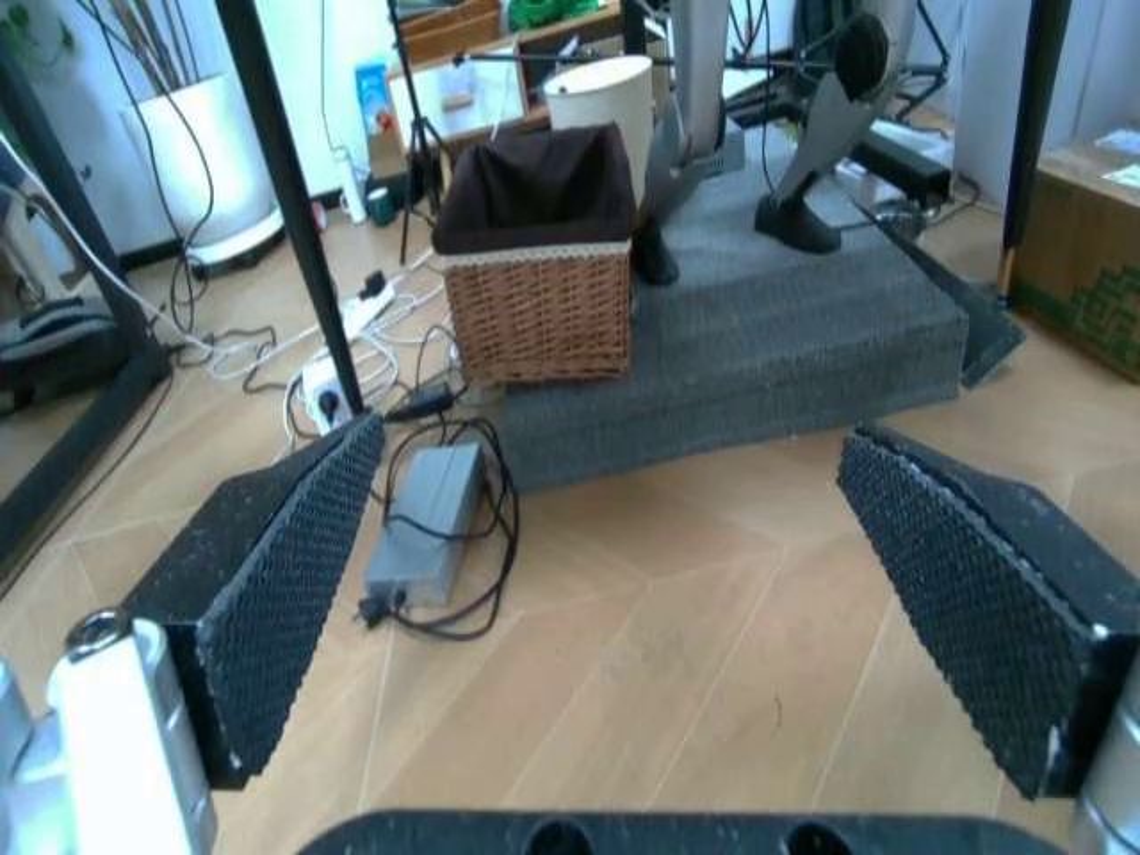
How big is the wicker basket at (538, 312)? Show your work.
Real size ≈ 28.7 cm
Edges: (453, 316), (628, 309)
Apparent size = sqrt((628 - 453)^2 + (316 - 309)^2) = 175 px
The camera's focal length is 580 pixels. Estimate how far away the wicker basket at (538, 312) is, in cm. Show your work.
Depth = focal length * real size / apparent size = 580 * 28.7 / 175 = 95.1 cm
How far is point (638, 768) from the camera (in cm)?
65.3
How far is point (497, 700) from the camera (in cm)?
74.5
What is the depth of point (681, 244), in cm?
126.5
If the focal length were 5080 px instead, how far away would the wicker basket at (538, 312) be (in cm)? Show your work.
Depth = focal length * real size / apparent size = 5080 * 28.7 / 175 = 833.1 cm
